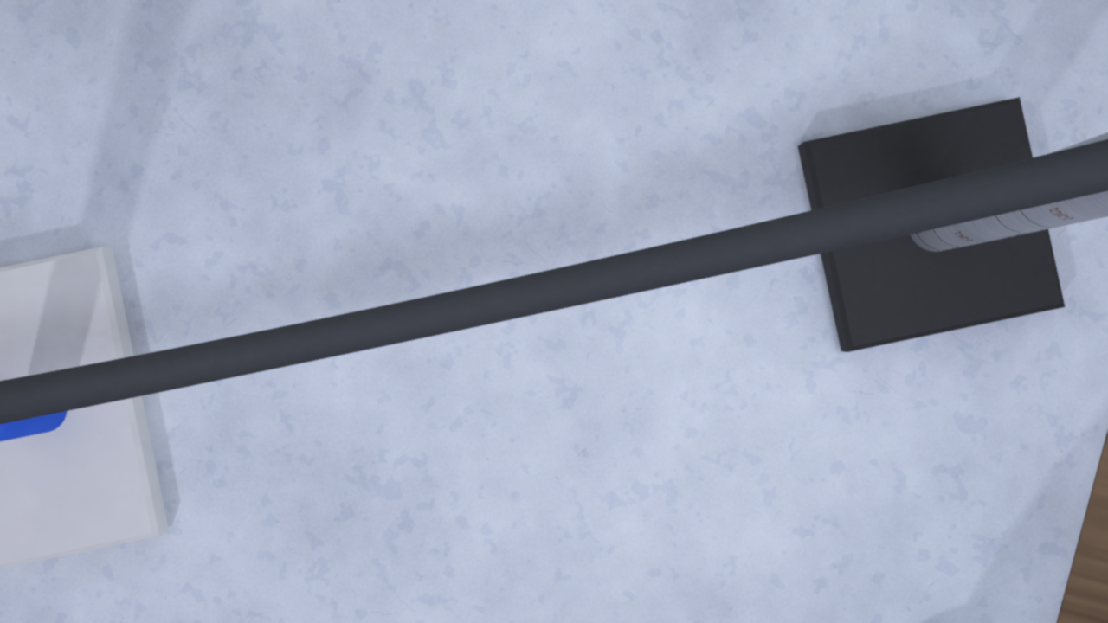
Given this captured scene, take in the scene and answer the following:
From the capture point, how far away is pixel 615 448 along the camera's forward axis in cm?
46.3

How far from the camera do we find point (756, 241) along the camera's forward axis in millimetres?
283

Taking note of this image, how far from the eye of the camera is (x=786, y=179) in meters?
0.465

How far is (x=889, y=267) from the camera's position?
449mm

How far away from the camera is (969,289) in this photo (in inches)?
17.67

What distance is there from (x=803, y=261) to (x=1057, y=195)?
0.699 ft

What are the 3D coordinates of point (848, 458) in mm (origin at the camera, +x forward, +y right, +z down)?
(463, 125, 62)

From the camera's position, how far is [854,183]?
0.450 m

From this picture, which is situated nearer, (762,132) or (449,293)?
(449,293)

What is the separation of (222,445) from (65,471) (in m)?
0.063

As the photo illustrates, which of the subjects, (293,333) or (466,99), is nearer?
(293,333)

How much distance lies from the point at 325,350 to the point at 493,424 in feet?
0.538

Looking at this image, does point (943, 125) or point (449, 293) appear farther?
point (943, 125)

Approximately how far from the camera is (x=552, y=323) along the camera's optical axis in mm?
464

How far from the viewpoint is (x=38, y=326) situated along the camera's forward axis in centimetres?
45.0

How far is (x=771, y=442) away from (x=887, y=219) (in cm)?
20.9

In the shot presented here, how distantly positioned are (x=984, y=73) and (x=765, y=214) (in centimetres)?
11.1

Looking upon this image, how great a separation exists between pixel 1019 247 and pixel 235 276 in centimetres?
32.8

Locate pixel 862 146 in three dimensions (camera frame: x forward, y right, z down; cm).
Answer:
(45.0, 12.7, -6.8)

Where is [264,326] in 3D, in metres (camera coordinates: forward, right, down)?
(0.464, -0.123, 0.006)

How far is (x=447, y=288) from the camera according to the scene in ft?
1.524
